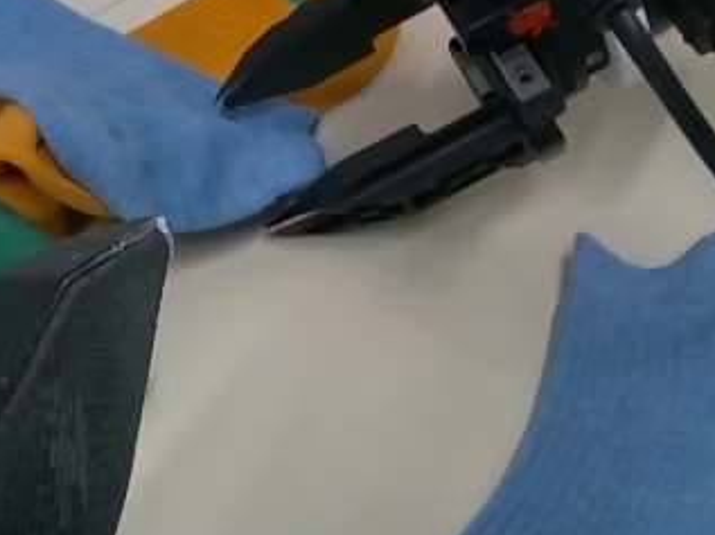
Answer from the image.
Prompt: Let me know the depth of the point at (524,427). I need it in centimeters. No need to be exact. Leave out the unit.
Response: 21

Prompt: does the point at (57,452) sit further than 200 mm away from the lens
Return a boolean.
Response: false

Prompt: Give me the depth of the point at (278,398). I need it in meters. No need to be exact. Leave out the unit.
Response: 0.22

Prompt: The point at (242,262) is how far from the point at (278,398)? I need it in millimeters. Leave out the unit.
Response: 45

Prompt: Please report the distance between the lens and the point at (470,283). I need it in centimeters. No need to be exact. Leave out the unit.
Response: 25

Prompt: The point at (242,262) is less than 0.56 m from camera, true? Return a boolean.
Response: true

